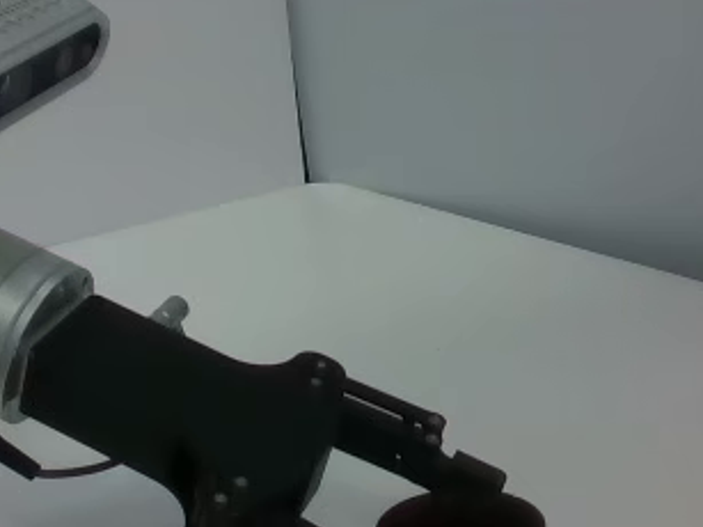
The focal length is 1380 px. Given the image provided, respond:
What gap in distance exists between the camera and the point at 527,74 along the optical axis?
2.657 feet

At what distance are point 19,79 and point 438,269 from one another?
0.408 meters

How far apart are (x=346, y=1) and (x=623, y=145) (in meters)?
0.259

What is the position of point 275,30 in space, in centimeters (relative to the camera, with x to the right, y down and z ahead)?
(-5.4, -16.7, 99.2)

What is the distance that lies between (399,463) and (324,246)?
41.8cm

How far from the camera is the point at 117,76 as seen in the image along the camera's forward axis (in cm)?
92.8

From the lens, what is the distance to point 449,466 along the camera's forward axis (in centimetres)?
44.6

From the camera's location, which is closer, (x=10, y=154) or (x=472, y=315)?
(x=472, y=315)

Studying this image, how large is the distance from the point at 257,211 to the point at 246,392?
1.782 ft

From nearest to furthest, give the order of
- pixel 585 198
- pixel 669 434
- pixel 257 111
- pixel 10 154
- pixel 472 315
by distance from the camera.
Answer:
pixel 669 434
pixel 472 315
pixel 585 198
pixel 10 154
pixel 257 111

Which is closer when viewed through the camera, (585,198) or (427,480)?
(427,480)

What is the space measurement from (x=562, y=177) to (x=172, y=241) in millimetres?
256

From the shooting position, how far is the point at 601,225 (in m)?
0.792

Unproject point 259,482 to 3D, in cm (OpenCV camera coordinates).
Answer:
(-2.7, 6.4, 40.8)

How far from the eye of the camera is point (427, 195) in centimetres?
92.4

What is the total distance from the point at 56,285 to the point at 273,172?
1.911 ft

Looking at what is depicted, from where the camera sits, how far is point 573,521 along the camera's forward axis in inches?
19.44

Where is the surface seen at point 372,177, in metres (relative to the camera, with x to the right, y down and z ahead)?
(0.014, -0.060, 0.973)

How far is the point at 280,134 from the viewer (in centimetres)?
101.1

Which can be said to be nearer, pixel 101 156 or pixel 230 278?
pixel 230 278

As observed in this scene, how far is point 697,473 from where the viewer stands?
0.521m

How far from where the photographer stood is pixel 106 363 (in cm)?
43.0

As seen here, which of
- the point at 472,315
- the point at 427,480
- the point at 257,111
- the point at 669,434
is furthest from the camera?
the point at 257,111
